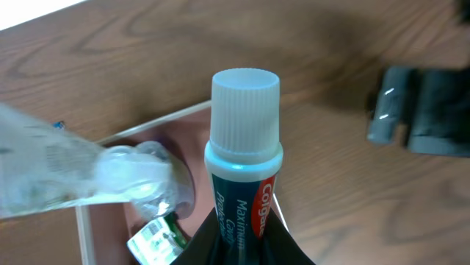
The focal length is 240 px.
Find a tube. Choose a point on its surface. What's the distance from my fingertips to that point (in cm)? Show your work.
Where the fingertips would meet: at (234, 217), depth ~ 9.5 cm
Tube: at (244, 153), depth ~ 5.5 cm
Forward = object depth - fingertip depth = 5.5 - 9.5 = -4.0 cm
Right of the fingertips ~ 0.3 cm
Down from the fingertips ~ -2.9 cm
Distance = sqrt(forward**2 + right**2 + down**2) = sqrt((-4.0)**2 + 0.3**2 + (-2.9)**2) = 4.9 cm
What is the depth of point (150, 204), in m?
0.22
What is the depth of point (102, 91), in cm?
38.0
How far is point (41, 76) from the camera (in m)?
0.40
